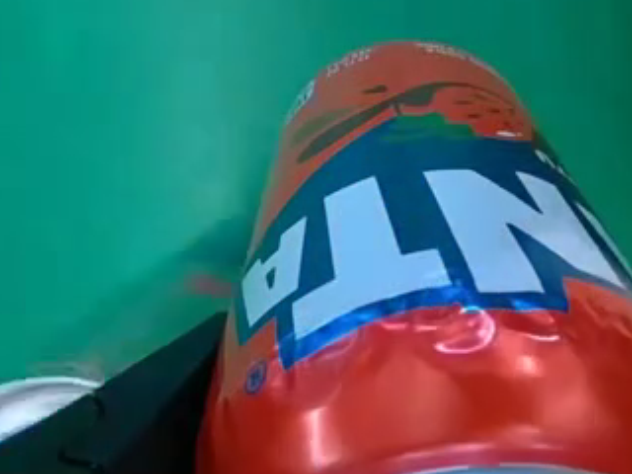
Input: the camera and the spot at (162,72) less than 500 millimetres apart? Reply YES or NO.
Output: YES
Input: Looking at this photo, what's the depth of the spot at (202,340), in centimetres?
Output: about 9.7 centimetres
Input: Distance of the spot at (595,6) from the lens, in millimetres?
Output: about 228 millimetres
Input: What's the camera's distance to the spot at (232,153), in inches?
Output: about 9.7 inches
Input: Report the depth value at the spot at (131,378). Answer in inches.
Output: about 3.3 inches
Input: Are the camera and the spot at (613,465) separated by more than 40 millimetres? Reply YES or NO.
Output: YES
